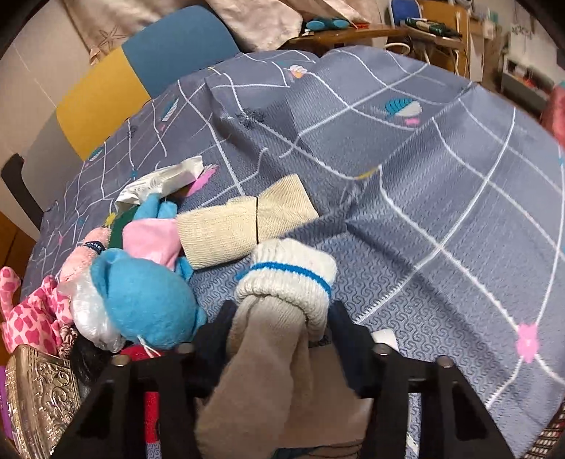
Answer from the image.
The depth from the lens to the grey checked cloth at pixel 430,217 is fourteen centimetres.
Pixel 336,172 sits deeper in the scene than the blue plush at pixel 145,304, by nine centimetres.
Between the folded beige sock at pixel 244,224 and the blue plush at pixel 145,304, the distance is nine centimetres.
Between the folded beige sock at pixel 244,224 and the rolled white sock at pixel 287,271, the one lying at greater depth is the folded beige sock.
